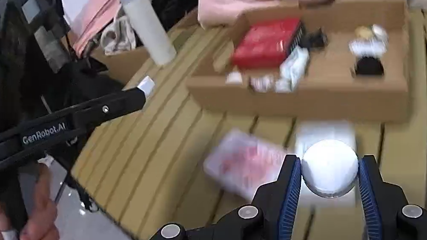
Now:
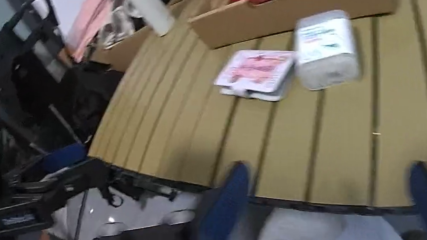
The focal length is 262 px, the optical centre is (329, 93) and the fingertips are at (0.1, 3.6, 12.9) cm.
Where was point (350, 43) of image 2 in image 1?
[350, 171]
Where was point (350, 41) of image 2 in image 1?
[350, 169]
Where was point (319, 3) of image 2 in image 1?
[325, 105]
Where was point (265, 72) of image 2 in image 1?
[255, 172]
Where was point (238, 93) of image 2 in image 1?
[225, 187]
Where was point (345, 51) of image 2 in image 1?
[343, 182]
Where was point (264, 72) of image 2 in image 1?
[254, 172]
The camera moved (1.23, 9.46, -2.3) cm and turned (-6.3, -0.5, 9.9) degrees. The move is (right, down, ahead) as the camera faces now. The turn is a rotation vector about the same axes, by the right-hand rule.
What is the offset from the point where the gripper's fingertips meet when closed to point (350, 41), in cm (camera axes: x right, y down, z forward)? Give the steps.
In image 1: (350, 169)
Lens distortion: small
Without the rotation = (350, 169) rotated by (6.3, 0.5, -9.9) degrees = (362, 134)
Parallax in y = 134 − 41 = 93 px
Pixels from centre = 134 − 93 = 41 px
Depth = (focal length × move down − pixels from centre × move ahead) ÷ parallax = (262 × 9.46 − 41 × (-2.3)) ÷ 93 = (2478.52 − (-94.3)) ÷ 93 = 2572.82 ÷ 93 = 27.7 cm
Right of the camera = (x − centre x) × depth ÷ focal length = (350 − 329) × 27.7 ÷ 262 = 2.2 cm
Down from the camera = (y − centre y) × depth ÷ focal length = (41 − 93) × 27.7 ÷ 262 = -5.5 cm
From the fingertips = (right, down, depth) − fingertips = (2.2, -5.5, 27.7) − (0.1, 3.6, 12.9) = (2.1, -9.1, 14.8) cm
Between the fingers? no
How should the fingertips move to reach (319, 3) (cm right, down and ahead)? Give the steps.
In image 1: (325, 105)
Lens distortion: small
Without the rotation = (325, 105) rotated by (6.3, 0.5, -9.9) degrees = (327, 77)
Parallax in y = 77 − 3 = 74 px
Pixels from centre = 77 − 93 = -16 px
Depth = (focal length × move down − pixels from centre × move ahead) ÷ parallax = (262 × 9.46 − (-16) × (-2.3)) ÷ 74 = (2478.52 − 36.8) ÷ 74 = 2441.72 ÷ 74 = 33.0 cm
Right of the camera ≈ -1.3 cm
Down from the camera ≈ -11.9 cm
From the fingertips = (right, down, depth) − fingertips = (-1.3, -11.9, 33.0) − (0.1, 3.6, 12.9) = (-1.4, -15.5, 20.1) cm
Between the fingers? no
